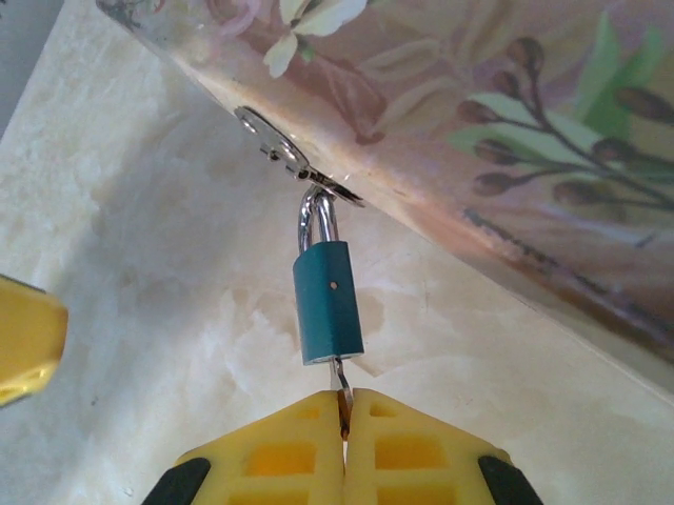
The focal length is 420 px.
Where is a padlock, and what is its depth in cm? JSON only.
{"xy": [331, 336], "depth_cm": 8.9}
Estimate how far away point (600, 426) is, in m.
0.101
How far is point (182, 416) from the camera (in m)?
0.181
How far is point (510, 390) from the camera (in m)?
0.114
